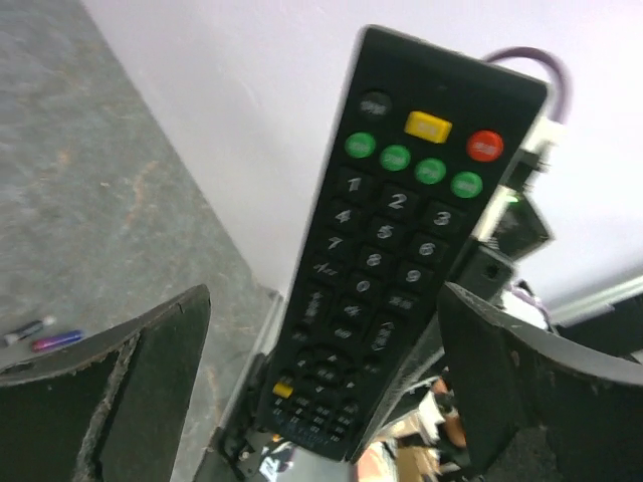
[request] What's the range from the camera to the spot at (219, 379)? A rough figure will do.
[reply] The spot at (219, 379) appears at a camera distance of 536 mm.
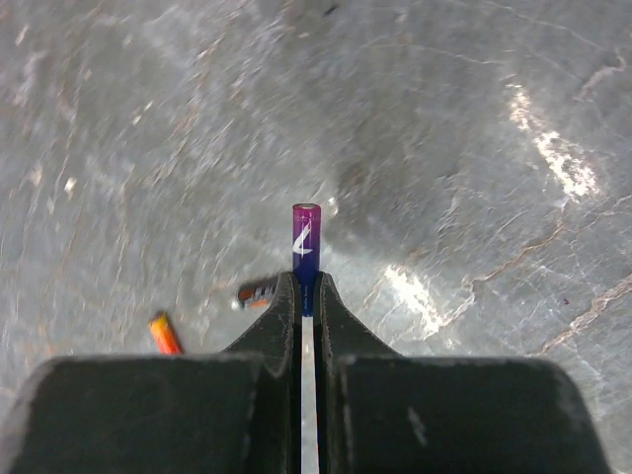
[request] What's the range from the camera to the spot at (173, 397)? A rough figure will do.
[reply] The spot at (173, 397) appears at a camera distance of 32 mm.
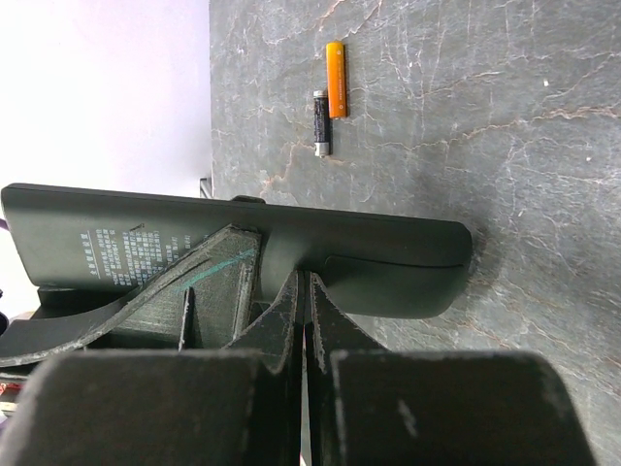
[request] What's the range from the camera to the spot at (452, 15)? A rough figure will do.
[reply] The spot at (452, 15) appears at a camera distance of 154 mm.
